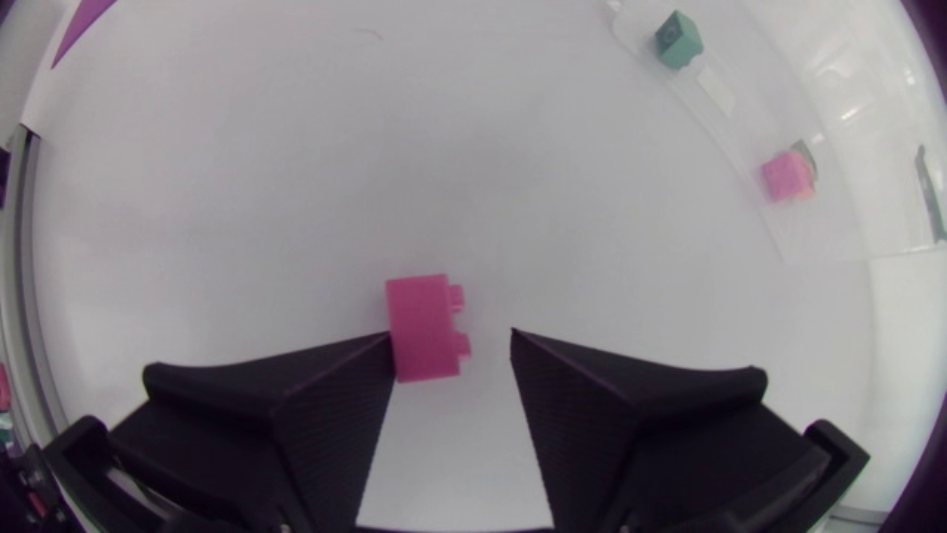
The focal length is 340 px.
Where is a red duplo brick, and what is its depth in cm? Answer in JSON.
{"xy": [425, 329], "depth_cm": 11.2}
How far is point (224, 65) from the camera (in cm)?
13.6
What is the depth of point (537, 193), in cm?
14.4
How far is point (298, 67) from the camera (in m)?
0.141
